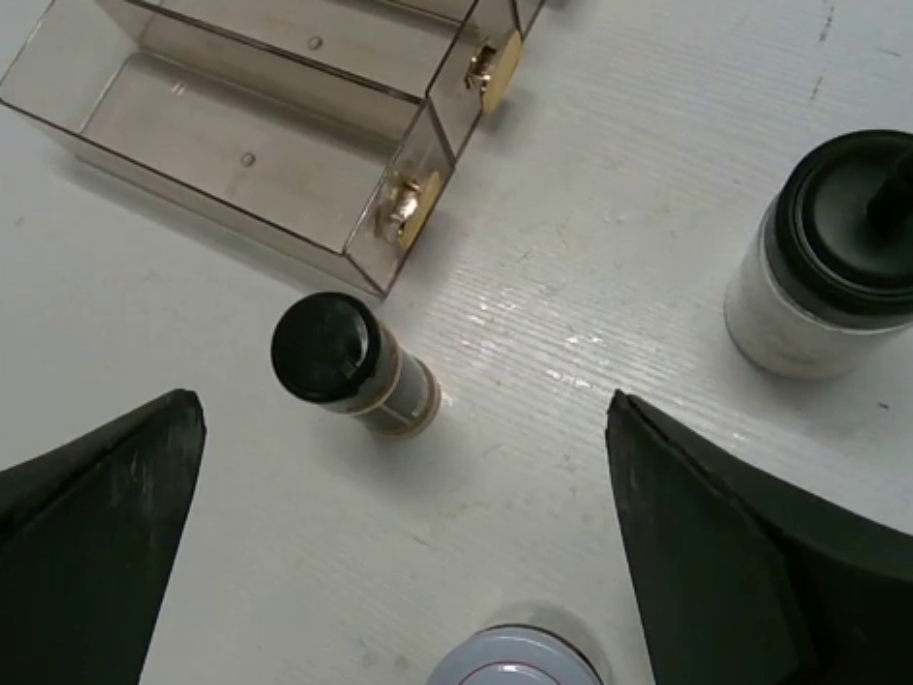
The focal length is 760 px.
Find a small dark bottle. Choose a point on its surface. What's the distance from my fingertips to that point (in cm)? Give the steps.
Where the fingertips would meet: at (403, 411), depth ≈ 14.9 cm
Small dark bottle: at (339, 358), depth ≈ 26.3 cm
Ahead = object depth - fingertip depth = 26.3 - 14.9 = 11.4 cm
Right of the fingertips ≈ -2.7 cm
Down from the fingertips ≈ -0.6 cm
Distance = sqrt(ahead^2 + right^2 + down^2) = sqrt(11.4^2 + (-2.7)^2 + (-0.6)^2) = 11.7 cm
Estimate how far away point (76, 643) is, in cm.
9.8
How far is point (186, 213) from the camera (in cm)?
41.9
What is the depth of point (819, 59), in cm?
36.8
